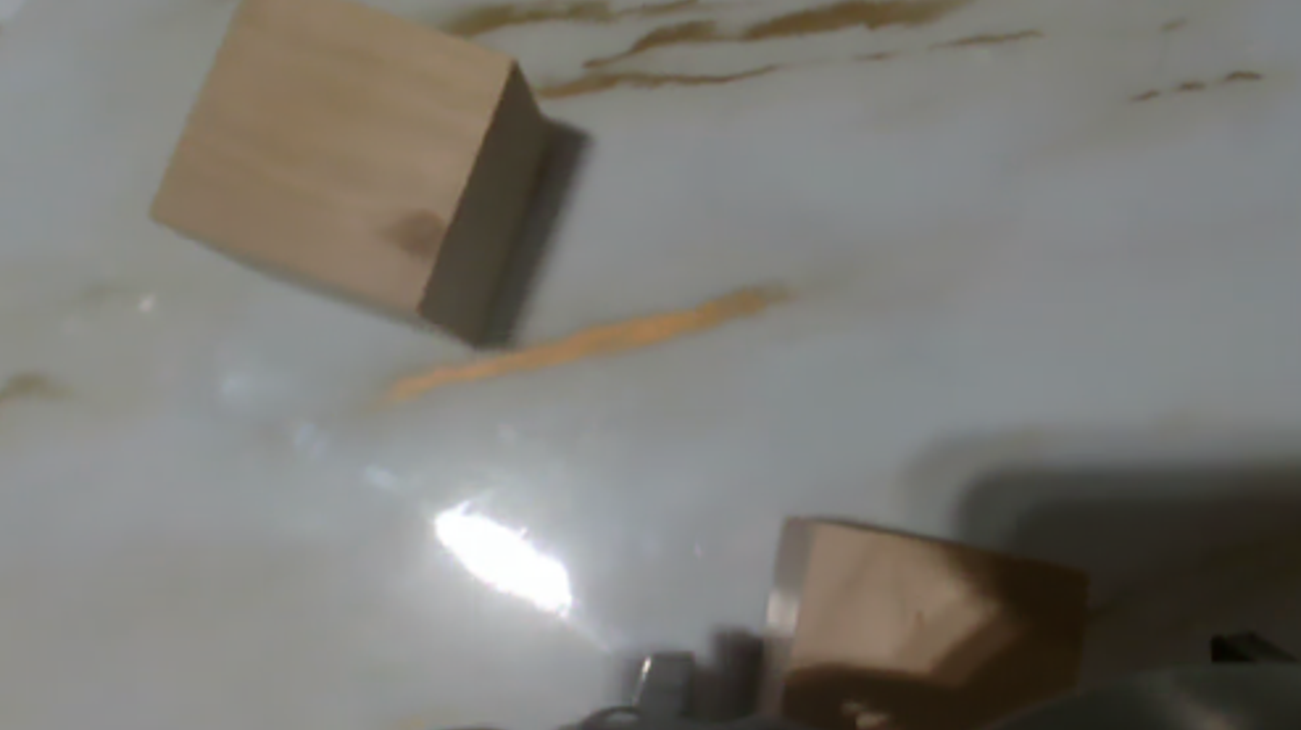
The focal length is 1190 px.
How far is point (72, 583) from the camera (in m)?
0.24
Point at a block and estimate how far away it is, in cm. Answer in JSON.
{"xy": [362, 148], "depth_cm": 21.0}
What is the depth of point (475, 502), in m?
0.25
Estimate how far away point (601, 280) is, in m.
0.26
